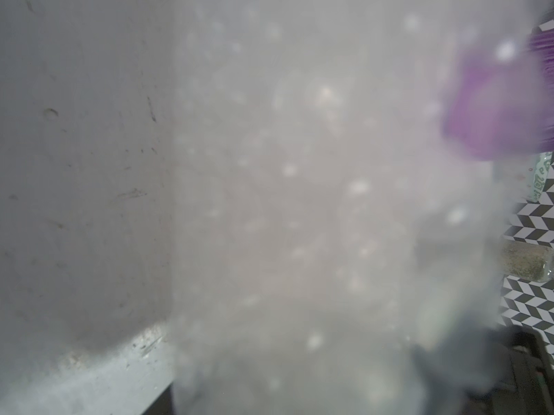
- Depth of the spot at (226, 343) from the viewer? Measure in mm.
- 133 millimetres.
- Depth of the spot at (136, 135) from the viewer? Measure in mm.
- 99 millimetres.
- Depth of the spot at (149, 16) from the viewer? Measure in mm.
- 93 millimetres.
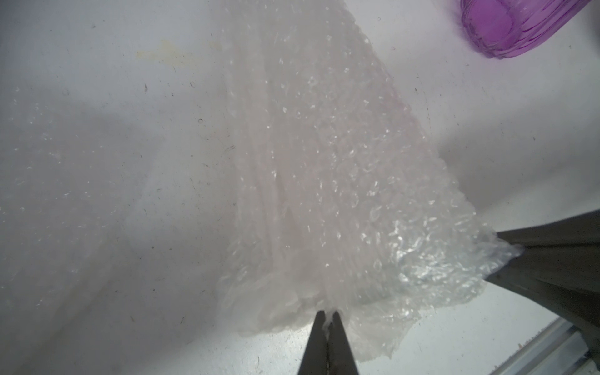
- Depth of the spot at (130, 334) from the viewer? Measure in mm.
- 148 millimetres.
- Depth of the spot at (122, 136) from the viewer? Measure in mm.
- 159 millimetres.
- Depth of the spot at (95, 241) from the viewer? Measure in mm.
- 149 millimetres.
